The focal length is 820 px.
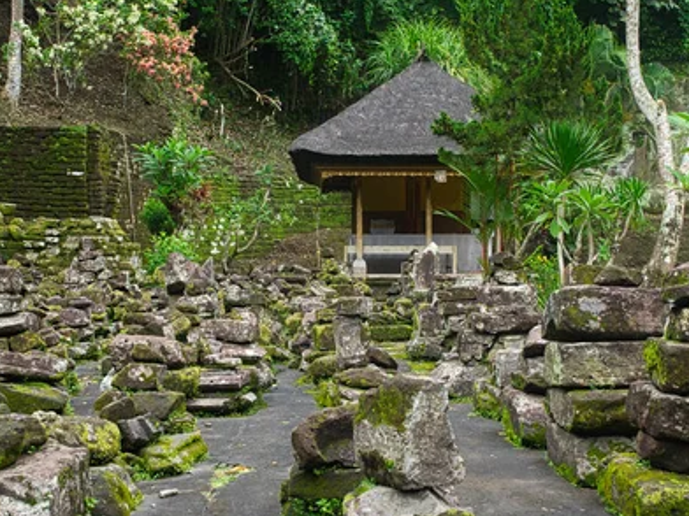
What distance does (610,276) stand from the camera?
6.08 meters

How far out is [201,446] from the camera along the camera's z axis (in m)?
6.37

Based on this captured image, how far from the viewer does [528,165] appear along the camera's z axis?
13307 millimetres

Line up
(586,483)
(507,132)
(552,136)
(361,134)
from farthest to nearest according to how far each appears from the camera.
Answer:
1. (361,134)
2. (507,132)
3. (552,136)
4. (586,483)

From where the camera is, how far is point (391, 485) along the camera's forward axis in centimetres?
375

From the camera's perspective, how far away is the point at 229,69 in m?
31.9

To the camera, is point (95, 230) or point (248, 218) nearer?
point (95, 230)

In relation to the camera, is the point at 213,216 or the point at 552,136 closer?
the point at 552,136

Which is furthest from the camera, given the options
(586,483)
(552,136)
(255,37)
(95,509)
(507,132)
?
(255,37)

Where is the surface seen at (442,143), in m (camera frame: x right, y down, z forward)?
(2.47, -2.94, 21.16)

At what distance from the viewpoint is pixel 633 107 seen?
26668 mm

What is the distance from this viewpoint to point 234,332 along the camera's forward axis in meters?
9.84

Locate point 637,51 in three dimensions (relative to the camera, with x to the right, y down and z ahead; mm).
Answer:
(3798, -2691, 11045)

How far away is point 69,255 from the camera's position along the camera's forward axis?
17367 millimetres

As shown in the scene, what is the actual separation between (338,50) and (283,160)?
4.79 metres

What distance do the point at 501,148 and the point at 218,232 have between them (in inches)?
355

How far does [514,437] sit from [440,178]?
14.1 m

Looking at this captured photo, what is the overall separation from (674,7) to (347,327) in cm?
2774

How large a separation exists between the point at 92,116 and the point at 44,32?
109 inches

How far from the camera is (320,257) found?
996 inches

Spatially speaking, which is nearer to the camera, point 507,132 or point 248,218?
point 507,132

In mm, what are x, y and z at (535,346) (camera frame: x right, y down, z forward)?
(1633, 766, 7165)

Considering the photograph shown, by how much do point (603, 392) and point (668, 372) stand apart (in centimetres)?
98
